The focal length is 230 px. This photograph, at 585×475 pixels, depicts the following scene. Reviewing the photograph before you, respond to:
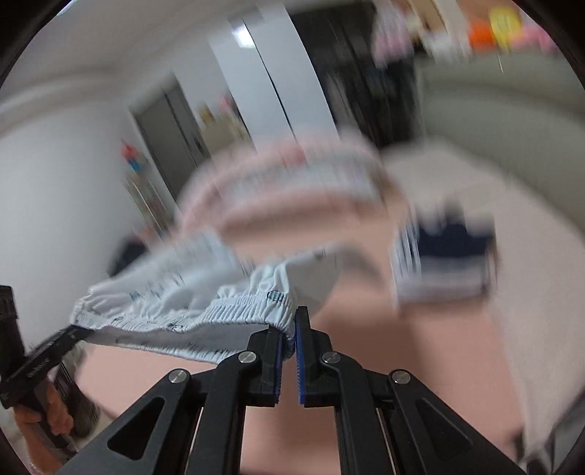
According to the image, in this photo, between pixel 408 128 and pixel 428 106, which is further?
pixel 408 128

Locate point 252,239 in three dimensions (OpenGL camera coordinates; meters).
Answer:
(-0.171, 0.057, -0.969)

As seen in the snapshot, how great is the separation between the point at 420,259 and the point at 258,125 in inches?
74.75

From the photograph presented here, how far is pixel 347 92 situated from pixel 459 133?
107.1 cm

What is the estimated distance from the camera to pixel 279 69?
140.7cm

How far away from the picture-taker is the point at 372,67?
1.32m

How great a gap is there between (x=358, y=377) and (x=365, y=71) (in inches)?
82.74

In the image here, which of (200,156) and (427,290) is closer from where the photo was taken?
(427,290)

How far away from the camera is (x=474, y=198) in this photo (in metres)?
0.60

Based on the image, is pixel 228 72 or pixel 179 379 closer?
pixel 179 379

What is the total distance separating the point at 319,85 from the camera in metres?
1.49

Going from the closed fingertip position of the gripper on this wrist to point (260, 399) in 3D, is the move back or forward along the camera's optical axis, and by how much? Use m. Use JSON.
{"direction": "back", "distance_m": 0.061}

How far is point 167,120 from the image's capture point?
6.494ft

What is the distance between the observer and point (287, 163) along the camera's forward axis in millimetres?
828

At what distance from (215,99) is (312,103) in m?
0.96

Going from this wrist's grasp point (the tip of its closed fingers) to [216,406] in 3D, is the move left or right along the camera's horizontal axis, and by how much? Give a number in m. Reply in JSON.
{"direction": "left", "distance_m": 0.024}

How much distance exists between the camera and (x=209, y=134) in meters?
2.01

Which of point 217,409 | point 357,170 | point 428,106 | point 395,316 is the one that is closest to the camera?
point 217,409

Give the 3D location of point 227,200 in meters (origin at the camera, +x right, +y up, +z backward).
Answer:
(-0.284, 0.229, -0.949)

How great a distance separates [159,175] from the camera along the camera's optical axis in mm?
2492

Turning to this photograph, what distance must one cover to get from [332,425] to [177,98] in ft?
9.13

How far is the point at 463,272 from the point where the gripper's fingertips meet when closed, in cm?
38.1

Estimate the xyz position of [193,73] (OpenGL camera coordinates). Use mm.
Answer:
(-974, 1766, -1551)

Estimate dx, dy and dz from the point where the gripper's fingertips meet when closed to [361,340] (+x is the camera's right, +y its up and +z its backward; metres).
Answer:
(0.145, -0.149, -0.310)

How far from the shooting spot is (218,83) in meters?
1.63

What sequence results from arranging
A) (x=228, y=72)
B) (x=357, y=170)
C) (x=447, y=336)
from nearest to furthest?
(x=447, y=336)
(x=357, y=170)
(x=228, y=72)

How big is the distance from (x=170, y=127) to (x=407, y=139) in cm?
250.9
